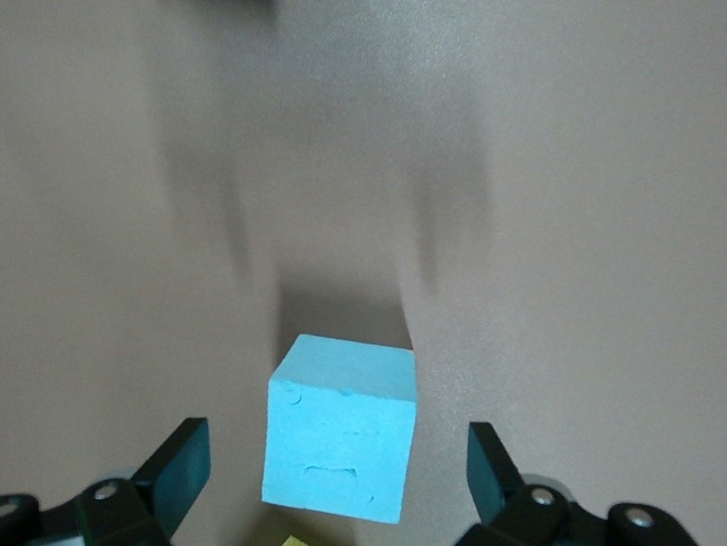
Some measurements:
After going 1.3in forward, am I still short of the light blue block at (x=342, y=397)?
no
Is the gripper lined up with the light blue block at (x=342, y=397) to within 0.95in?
yes
